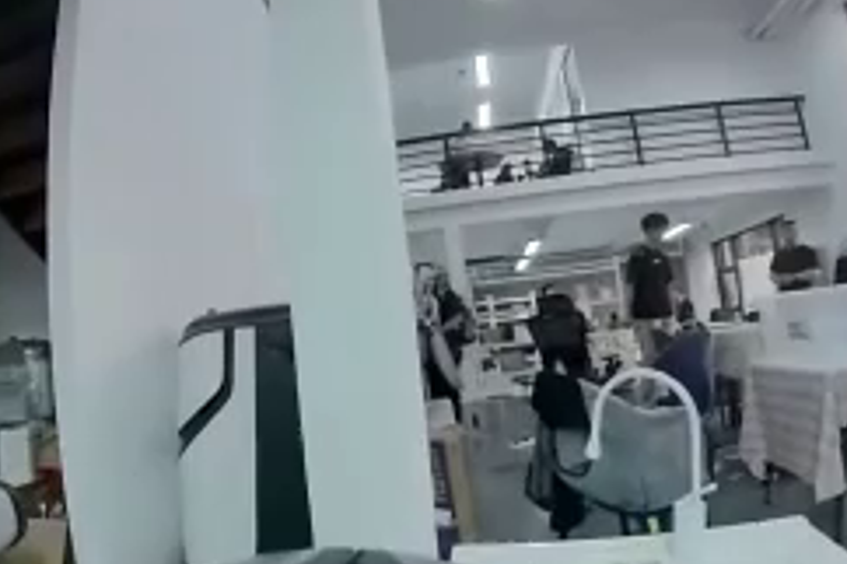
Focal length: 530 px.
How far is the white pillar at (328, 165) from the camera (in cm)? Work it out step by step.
Physical size ≈ 24.5 cm
Edge pixels: (273, 172), (394, 158)
Size in pixels = √((394 - 273)² + (172 - 158)²) = 122 px
Distance from the camera = focal length × physical size / size in pixels = 530 × 24.5 / 122 = 106.4 cm
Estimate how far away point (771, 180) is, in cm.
547.5
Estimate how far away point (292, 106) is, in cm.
104.6
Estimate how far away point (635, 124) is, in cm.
615.1
